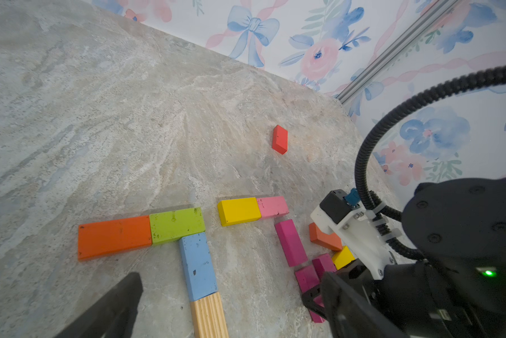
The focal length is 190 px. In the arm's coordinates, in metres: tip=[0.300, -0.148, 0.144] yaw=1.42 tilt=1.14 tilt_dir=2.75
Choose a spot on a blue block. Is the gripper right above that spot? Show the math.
Blue block: pixel (198, 266)
Going straight down, the gripper lands at: (174, 296)
Gap right in the image ≈ 0.017 m
Gap up in the image ≈ 0.025 m
Image right, in the arm's axes = (cos(yaw), sin(yaw)) = (cos(1.42), sin(1.42)) = (0.150, 0.989)
Image up, in the arm's axes = (-sin(yaw), cos(yaw)) = (-0.989, 0.150)
Move = gap right · image right + gap up · image up = 0.017 · (0.150, 0.989) + 0.025 · (-0.989, 0.150) = (-0.022, 0.021) m
Target = tip + move = (0.300, -0.148) + (-0.022, 0.021) = (0.278, -0.127) m
Distance to move = √((-0.022)² + 0.021²) = 0.030 m
Lined up (within 0.02 m)? 0.030 ≥ 0.02, so no
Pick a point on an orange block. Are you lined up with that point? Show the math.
Orange block: pixel (115, 237)
Going straight down, the gripper lands at: (174, 296)
Gap right in the image ≈ -0.066 m
Gap up in the image ≈ 0.042 m
Image right, in the arm's axes = (cos(yaw), sin(yaw)) = (cos(1.42), sin(1.42)) = (0.150, 0.989)
Image up, in the arm's axes = (-sin(yaw), cos(yaw)) = (-0.989, 0.150)
Move = gap right · image right + gap up · image up = -0.066 · (0.150, 0.989) + 0.042 · (-0.989, 0.150) = (-0.051, -0.059) m
Target = tip + move = (0.300, -0.148) + (-0.051, -0.059) = (0.249, -0.207) m
Distance to move = √((-0.051)² + (-0.059)²) = 0.078 m
Lined up (within 0.02 m)? 0.078 ≥ 0.02, so no
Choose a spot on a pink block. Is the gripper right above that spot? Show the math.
Pink block: pixel (272, 206)
Going straight down, the gripper lands at: (174, 296)
Gap right in the image ≈ 0.127 m
Gap up in the image ≈ 0.111 m
Image right, in the arm's axes = (cos(yaw), sin(yaw)) = (cos(1.42), sin(1.42)) = (0.150, 0.989)
Image up, in the arm's axes = (-sin(yaw), cos(yaw)) = (-0.989, 0.150)
Move = gap right · image right + gap up · image up = 0.127 · (0.150, 0.989) + 0.111 · (-0.989, 0.150) = (-0.091, 0.142) m
Target = tip + move = (0.300, -0.148) + (-0.091, 0.142) = (0.209, -0.006) m
Distance to move = √((-0.091)² + 0.142²) = 0.169 m
Lined up (within 0.02 m)? 0.169 ≥ 0.02, so no
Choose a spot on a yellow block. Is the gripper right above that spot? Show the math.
Yellow block: pixel (239, 210)
Going straight down, the gripper lands at: (174, 296)
Gap right in the image ≈ 0.067 m
Gap up in the image ≈ 0.093 m
Image right, in the arm's axes = (cos(yaw), sin(yaw)) = (cos(1.42), sin(1.42)) = (0.150, 0.989)
Image up, in the arm's axes = (-sin(yaw), cos(yaw)) = (-0.989, 0.150)
Move = gap right · image right + gap up · image up = 0.067 · (0.150, 0.989) + 0.093 · (-0.989, 0.150) = (-0.082, 0.080) m
Target = tip + move = (0.300, -0.148) + (-0.082, 0.080) = (0.218, -0.068) m
Distance to move = √((-0.082)² + 0.080²) = 0.115 m
Lined up (within 0.02 m)? 0.115 ≥ 0.02, so no
